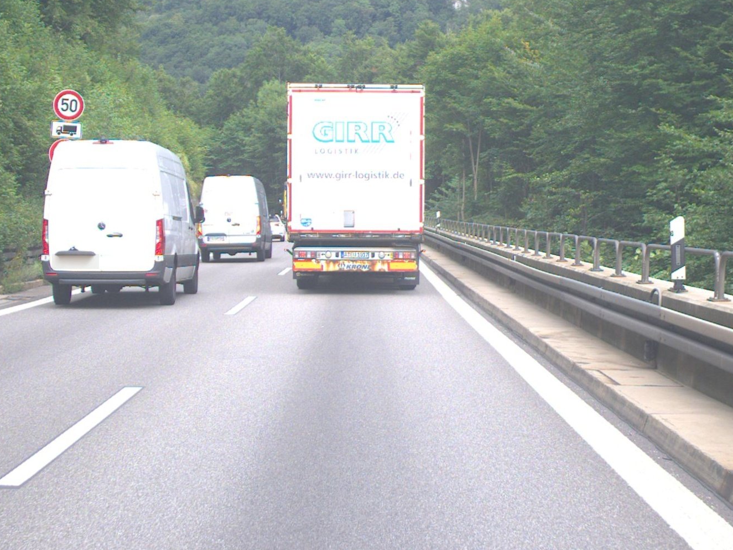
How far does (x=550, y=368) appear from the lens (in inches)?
748

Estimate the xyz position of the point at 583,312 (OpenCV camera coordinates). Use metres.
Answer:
(2.86, 0.49, 24.97)

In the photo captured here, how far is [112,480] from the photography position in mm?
11161

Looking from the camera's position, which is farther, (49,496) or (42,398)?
(42,398)

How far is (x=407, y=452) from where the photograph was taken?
41.0 feet

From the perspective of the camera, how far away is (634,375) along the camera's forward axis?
16667 mm

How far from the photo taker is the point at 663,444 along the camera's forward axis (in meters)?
13.0

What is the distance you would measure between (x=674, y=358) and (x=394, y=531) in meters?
8.18

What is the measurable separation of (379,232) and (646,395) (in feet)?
65.2

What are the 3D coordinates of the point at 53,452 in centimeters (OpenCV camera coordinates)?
(-199, 112, 1209)

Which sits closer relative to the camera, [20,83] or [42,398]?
[42,398]

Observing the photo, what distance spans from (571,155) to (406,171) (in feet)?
130

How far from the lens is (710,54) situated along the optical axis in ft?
177

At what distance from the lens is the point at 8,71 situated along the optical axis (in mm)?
43905

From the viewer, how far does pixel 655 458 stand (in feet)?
39.8

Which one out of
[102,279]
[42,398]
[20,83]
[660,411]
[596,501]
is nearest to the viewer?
[596,501]

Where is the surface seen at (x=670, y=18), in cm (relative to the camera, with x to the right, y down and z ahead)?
(921, -771, 5718)

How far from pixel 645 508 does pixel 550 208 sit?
65.1 meters

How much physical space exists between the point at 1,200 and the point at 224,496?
27.5 metres

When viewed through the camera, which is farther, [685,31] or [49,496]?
[685,31]

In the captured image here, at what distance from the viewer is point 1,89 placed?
42380mm

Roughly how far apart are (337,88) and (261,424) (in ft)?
68.4

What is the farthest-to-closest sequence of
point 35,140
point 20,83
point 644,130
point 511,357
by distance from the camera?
1. point 644,130
2. point 35,140
3. point 20,83
4. point 511,357
